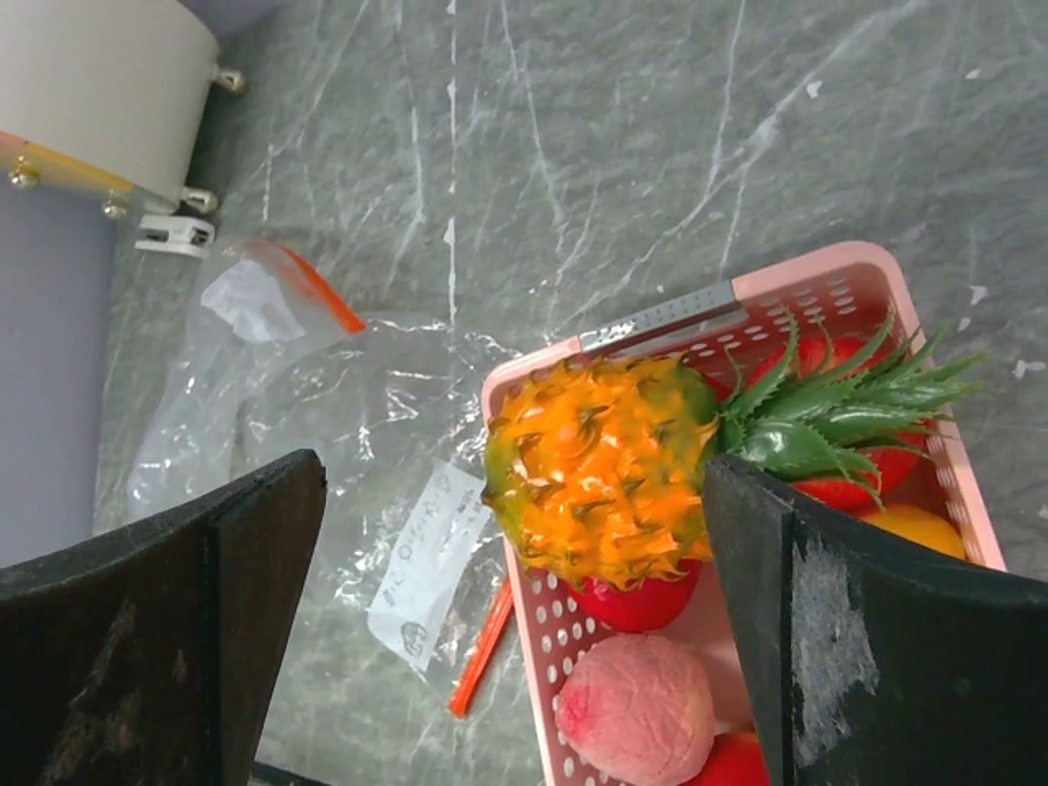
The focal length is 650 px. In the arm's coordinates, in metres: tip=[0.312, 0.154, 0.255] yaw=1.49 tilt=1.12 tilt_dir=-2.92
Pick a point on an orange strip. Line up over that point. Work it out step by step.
Orange strip: at (500, 613)
Spot straight below the gripper: (668, 471)
Error right in the image ≈ -0.170 m
Error up in the image ≈ -0.087 m
Image right, in the arm's axes = (cos(yaw), sin(yaw)) = (cos(1.49), sin(1.49)) = (0.081, 0.997)
Image up, in the arm's axes = (-sin(yaw), cos(yaw)) = (-0.997, 0.081)
Move = error right × image right + error up × image up = -0.170 × (0.081, 0.997) + (-0.087) × (-0.997, 0.081) = (0.073, -0.177) m
Target = tip + move = (0.312, 0.154) + (0.073, -0.177) = (0.385, -0.023) m
Distance to move = √(0.073² + (-0.177)²) = 0.191 m
Already lined up (within 0.02 m)? 0.191 ≥ 0.02, so no
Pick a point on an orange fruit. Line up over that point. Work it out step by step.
Orange fruit: at (937, 524)
Spot straight below the gripper: (668, 471)
Error right in the image ≈ 0.082 m
Error up in the image ≈ -0.020 m
Image right, in the arm's axes = (cos(yaw), sin(yaw)) = (cos(1.49), sin(1.49)) = (0.081, 0.997)
Image up, in the arm's axes = (-sin(yaw), cos(yaw)) = (-0.997, 0.081)
Move = error right × image right + error up × image up = 0.082 × (0.081, 0.997) + (-0.020) × (-0.997, 0.081) = (0.027, 0.080) m
Target = tip + move = (0.312, 0.154) + (0.027, 0.080) = (0.339, 0.234) m
Distance to move = √(0.027² + 0.080²) = 0.084 m
Already lined up (within 0.02 m)? 0.084 ≥ 0.02, so no
